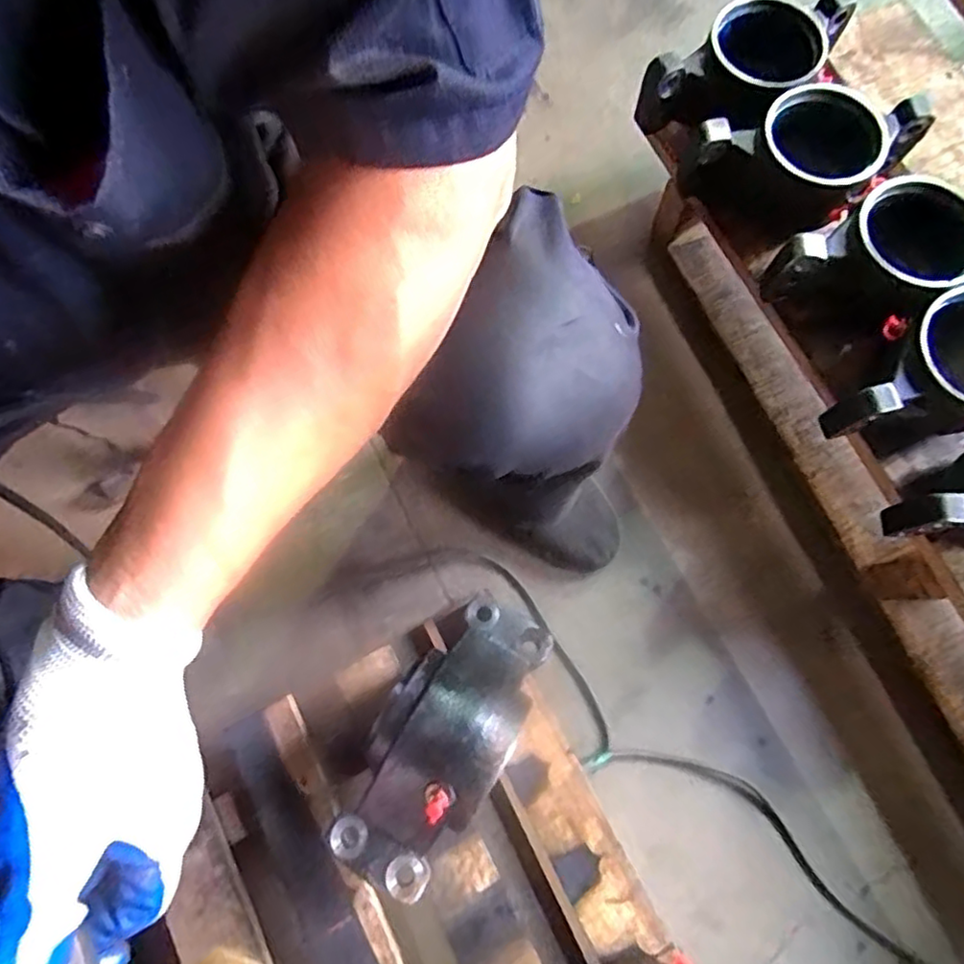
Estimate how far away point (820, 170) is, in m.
0.600
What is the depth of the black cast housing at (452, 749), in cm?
49.8
